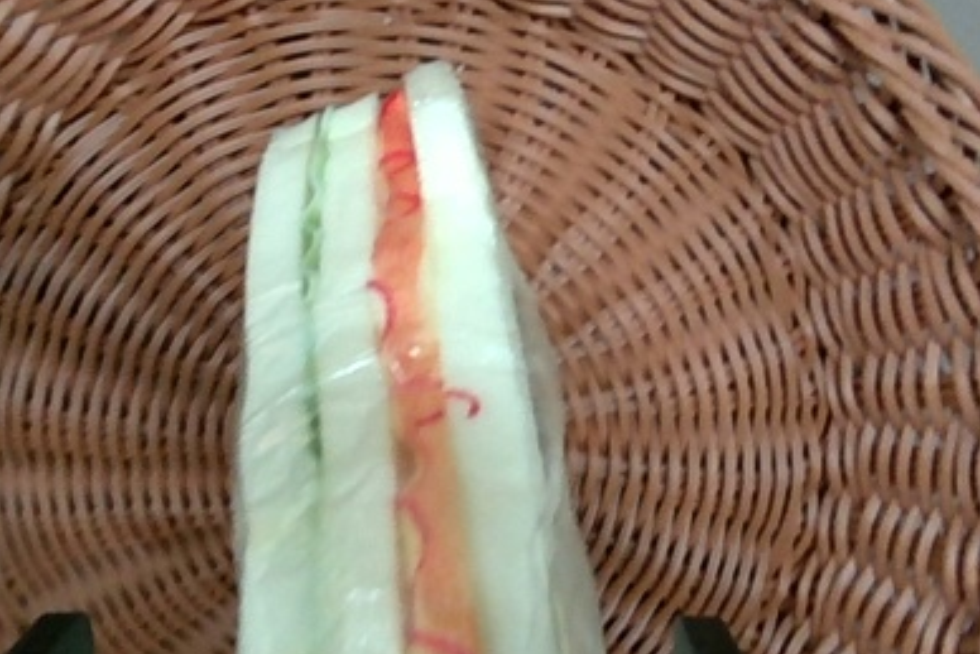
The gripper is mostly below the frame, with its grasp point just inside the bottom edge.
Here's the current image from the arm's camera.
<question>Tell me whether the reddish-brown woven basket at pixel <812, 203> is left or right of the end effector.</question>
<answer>Right.</answer>
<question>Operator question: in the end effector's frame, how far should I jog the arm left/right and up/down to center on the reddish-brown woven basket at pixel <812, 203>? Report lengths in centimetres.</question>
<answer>Right by 9.5 cm, up by 6.7 cm.</answer>
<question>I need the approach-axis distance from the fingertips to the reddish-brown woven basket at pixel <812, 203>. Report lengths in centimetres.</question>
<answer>7.9 cm.</answer>
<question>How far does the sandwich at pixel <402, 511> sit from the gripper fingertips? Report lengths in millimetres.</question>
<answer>27 mm.</answer>
